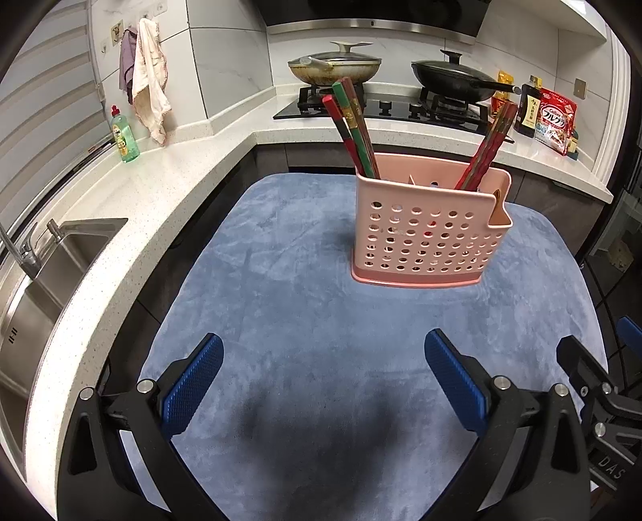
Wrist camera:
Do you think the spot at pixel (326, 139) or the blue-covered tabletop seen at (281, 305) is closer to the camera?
The blue-covered tabletop seen at (281, 305).
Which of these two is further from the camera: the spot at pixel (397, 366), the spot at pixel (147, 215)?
The spot at pixel (147, 215).
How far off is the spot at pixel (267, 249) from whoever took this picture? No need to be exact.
About 35cm.
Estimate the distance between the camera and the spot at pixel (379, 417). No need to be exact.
About 20cm.
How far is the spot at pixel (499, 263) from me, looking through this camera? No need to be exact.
About 31cm.
